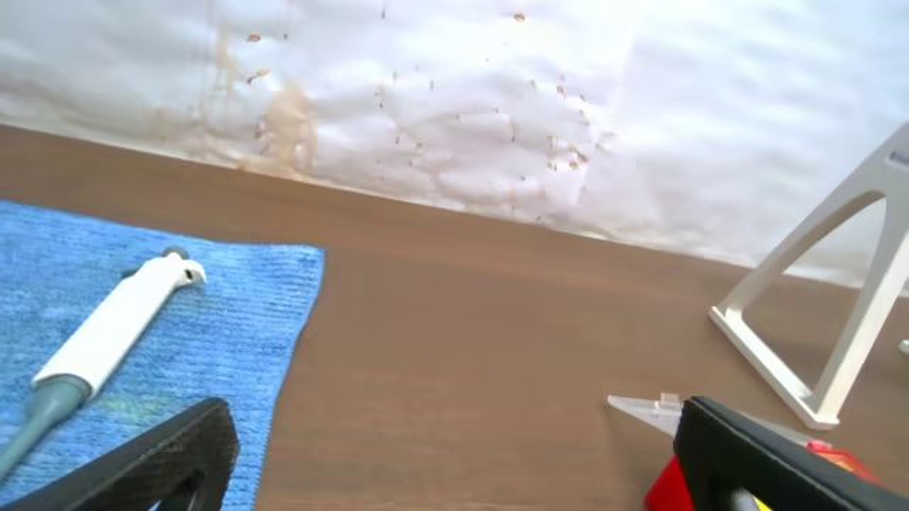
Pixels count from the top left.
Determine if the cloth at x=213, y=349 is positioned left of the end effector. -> yep
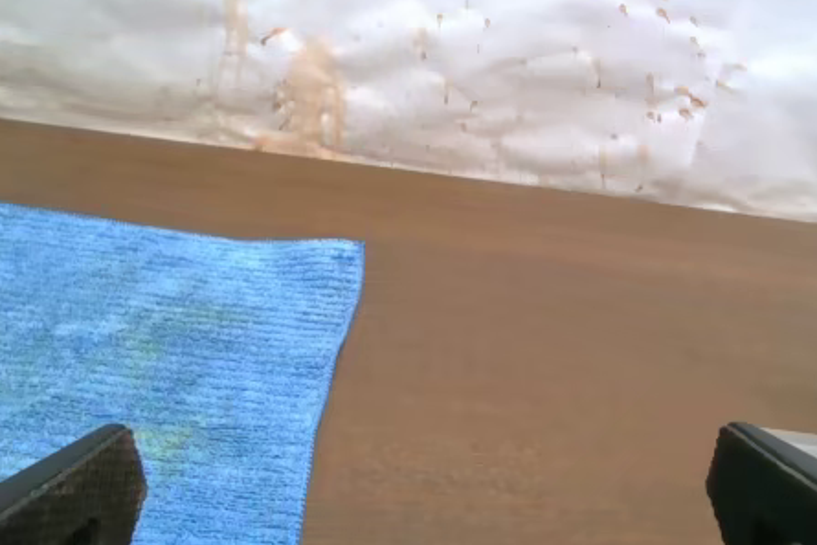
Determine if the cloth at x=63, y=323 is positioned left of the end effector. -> yep
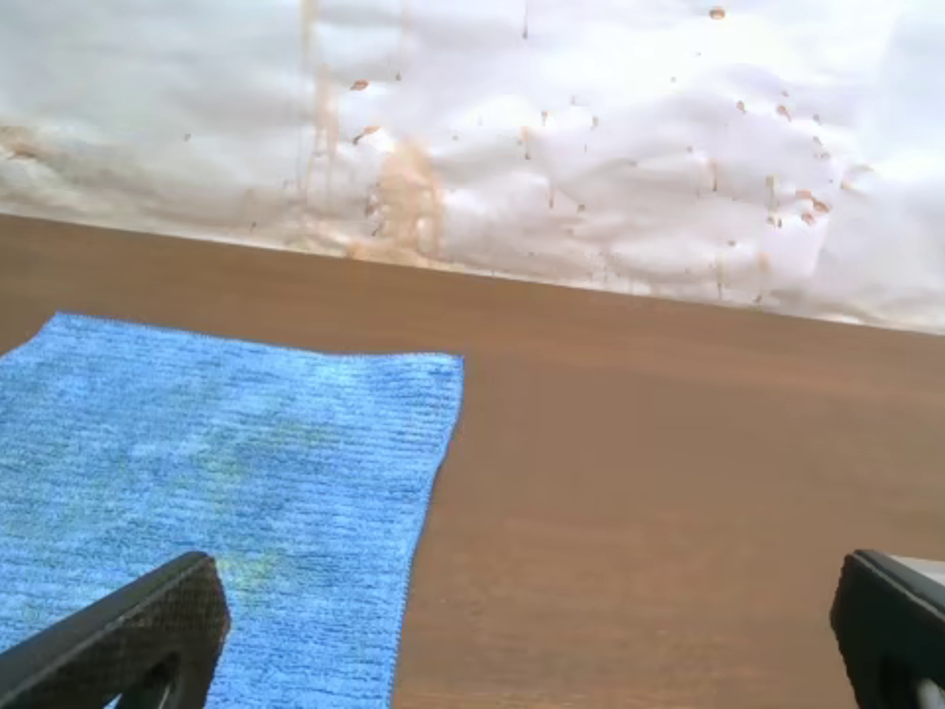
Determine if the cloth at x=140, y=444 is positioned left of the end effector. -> yep
